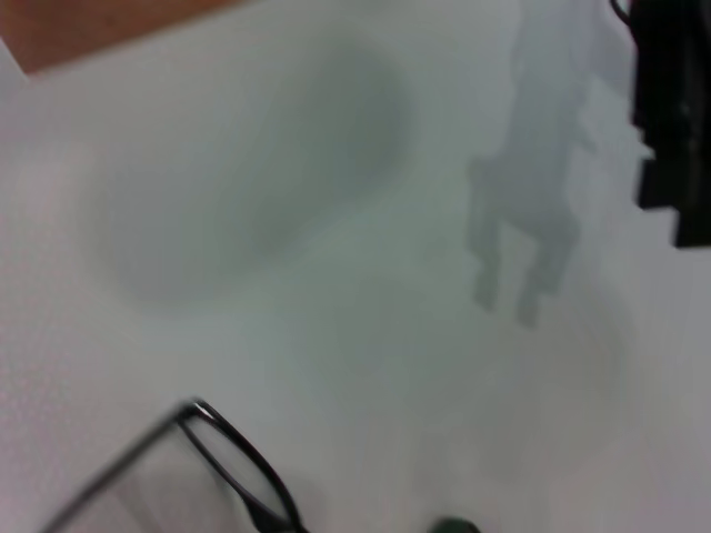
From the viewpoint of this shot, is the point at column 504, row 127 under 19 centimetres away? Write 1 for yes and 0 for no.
0
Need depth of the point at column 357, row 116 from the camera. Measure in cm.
approx. 35 centimetres
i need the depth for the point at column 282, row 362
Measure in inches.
approx. 12 inches
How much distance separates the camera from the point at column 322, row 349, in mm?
approx. 325 millimetres
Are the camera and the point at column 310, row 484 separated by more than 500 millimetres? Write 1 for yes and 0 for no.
0
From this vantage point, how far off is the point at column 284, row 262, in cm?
approx. 32 centimetres
